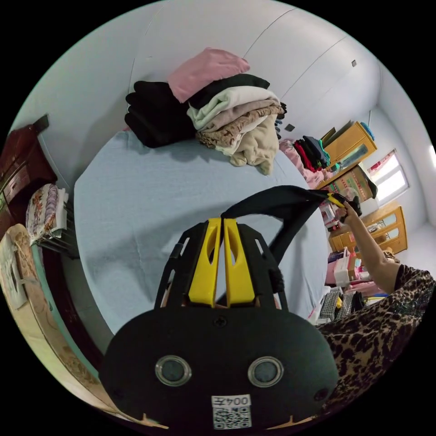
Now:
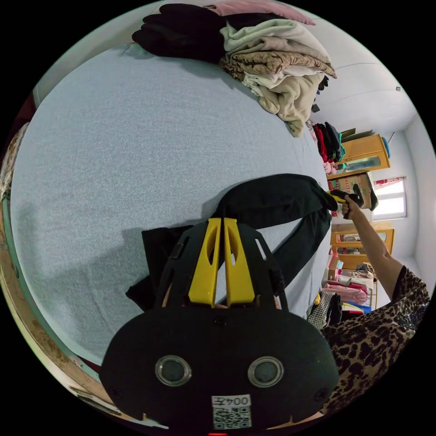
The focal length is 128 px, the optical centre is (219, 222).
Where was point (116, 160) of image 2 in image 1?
[156, 235]
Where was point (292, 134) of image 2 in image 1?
[264, 174]
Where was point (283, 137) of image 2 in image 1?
[256, 180]
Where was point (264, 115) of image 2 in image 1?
[236, 170]
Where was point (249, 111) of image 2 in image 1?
[223, 176]
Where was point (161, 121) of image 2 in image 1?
[172, 208]
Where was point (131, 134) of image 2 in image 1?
[160, 220]
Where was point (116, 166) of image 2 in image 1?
[157, 238]
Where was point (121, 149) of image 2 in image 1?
[157, 229]
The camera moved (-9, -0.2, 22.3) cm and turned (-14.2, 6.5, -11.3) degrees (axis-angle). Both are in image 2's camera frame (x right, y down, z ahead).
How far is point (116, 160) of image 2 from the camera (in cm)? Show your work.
Match in image 1: (156, 235)
Lens distortion: too large to triangulate
Depth ≈ 14.7 cm
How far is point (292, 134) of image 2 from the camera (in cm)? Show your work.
Match in image 1: (264, 174)
Lens distortion: too large to triangulate
Depth ≈ 51.5 cm
